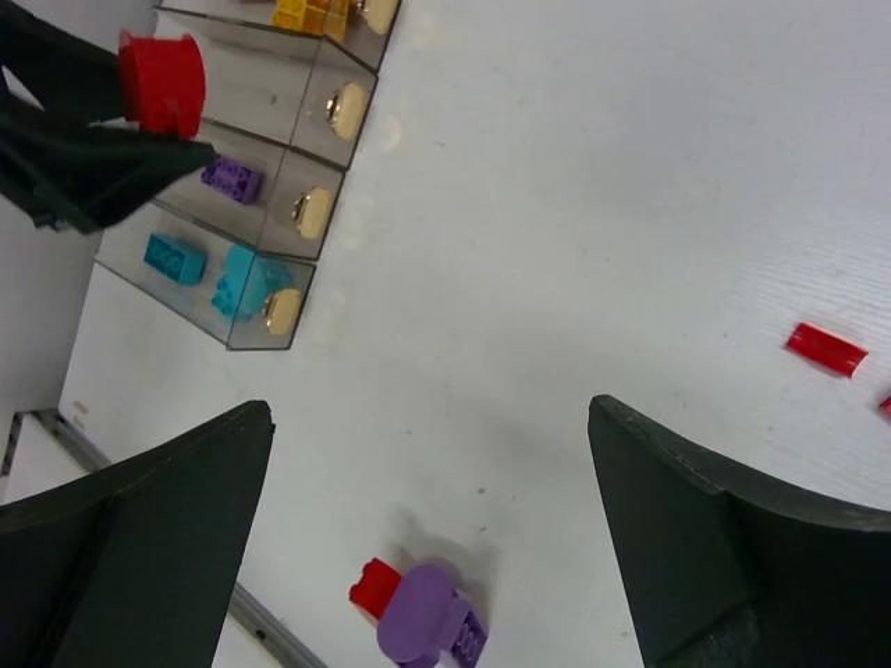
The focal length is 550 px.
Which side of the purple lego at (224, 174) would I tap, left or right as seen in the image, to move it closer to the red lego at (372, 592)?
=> Left
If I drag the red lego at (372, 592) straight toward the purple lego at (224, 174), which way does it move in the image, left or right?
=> Left
